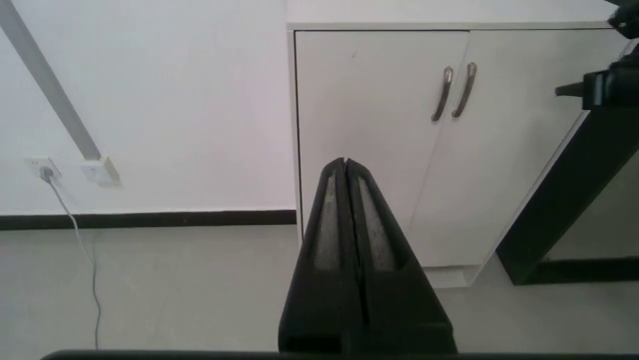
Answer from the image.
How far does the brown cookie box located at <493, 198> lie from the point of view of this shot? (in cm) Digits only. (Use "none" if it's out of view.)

none

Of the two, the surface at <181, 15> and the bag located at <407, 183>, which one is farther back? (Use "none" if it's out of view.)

none

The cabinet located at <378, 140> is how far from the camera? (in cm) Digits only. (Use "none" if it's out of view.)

53.2

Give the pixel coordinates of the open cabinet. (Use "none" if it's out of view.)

none

